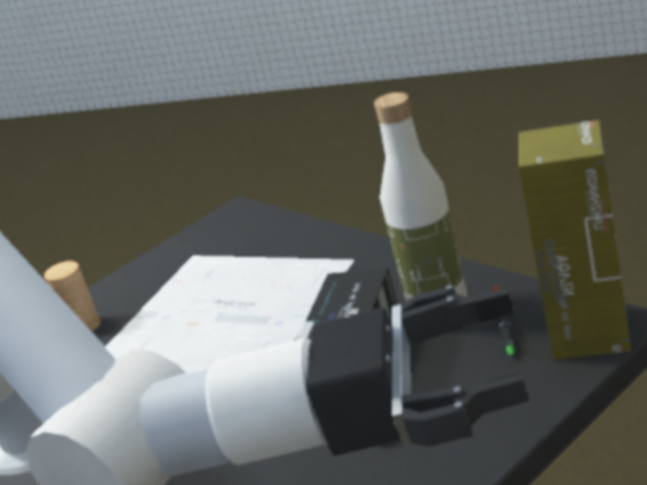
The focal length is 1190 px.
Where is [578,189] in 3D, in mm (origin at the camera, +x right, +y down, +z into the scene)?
(209, -43, 961)

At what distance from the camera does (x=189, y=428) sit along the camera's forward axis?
74.1 centimetres

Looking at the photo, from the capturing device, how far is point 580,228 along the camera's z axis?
978mm

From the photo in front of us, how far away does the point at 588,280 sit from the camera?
100.2 cm

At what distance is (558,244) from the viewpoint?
0.989 metres

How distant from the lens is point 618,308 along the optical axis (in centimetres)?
101.1

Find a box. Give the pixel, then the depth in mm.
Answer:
(574, 239), 984 mm

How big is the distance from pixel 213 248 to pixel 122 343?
0.190m

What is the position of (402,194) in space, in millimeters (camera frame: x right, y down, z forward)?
(72, -43, 1072)

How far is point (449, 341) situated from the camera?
111.6 cm

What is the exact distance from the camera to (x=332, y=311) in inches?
43.60

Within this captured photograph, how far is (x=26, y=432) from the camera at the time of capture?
105.7 cm

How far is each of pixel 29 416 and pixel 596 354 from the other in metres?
0.498
